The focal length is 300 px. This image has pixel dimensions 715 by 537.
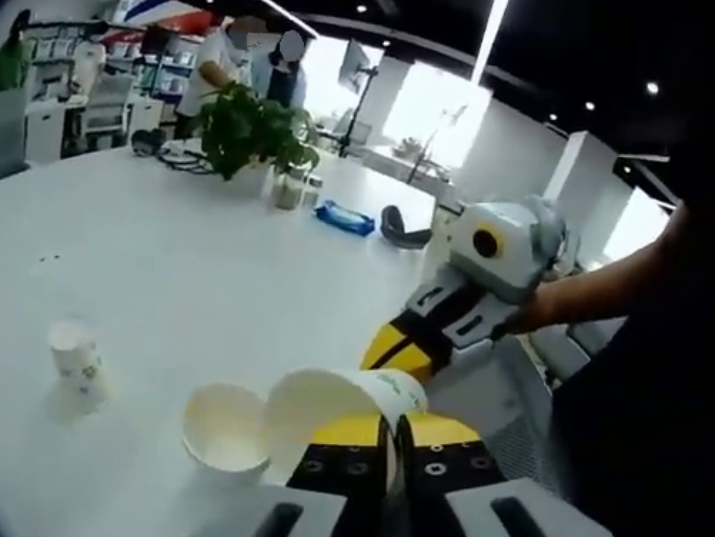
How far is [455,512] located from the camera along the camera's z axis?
46 mm

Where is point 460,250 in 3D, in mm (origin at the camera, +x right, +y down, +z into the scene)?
(84, -15, 239)

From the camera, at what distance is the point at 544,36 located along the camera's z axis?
7.545 ft

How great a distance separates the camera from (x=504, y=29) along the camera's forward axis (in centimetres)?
264.1

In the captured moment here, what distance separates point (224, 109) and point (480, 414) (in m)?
0.83

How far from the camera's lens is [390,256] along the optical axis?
2.649 ft

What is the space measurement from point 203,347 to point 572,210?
17.017ft

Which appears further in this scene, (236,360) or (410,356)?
(236,360)

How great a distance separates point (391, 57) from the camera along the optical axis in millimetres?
4870

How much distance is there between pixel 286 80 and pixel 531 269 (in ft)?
7.35

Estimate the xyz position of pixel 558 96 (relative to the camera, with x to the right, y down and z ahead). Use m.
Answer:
(3.044, -2.732, 3.363)

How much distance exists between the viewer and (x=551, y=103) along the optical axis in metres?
3.64

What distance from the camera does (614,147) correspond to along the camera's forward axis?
340.0 cm

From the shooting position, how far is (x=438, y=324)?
23.1 centimetres

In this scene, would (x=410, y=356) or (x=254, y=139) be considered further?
(x=254, y=139)

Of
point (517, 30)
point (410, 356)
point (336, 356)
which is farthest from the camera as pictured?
point (517, 30)

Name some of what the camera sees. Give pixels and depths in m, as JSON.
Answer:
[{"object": "blue packet", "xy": [344, 216], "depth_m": 0.867}, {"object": "white table", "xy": [142, 257], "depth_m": 0.433}, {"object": "potted plant", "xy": [249, 129], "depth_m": 0.664}]

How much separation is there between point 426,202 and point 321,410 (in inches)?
66.41
